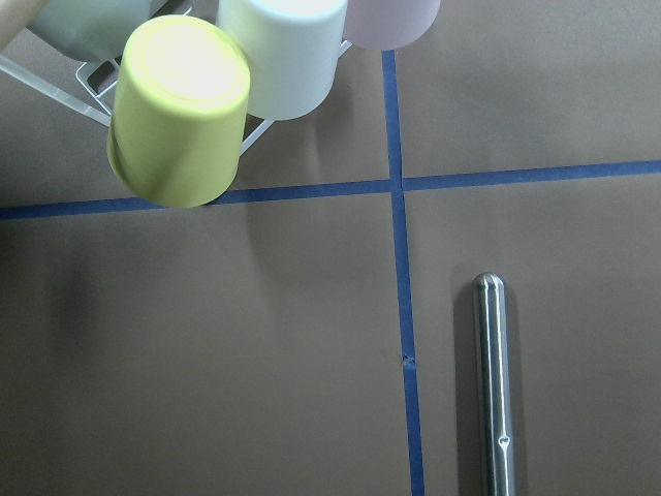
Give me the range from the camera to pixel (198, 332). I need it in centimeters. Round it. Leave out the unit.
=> 37
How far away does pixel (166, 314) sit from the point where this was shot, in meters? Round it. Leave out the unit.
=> 0.37
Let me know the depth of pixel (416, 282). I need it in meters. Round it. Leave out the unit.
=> 0.36
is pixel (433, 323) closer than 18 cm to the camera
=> No
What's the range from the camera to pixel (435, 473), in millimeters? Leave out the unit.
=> 362
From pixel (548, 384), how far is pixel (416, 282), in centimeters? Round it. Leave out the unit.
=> 12
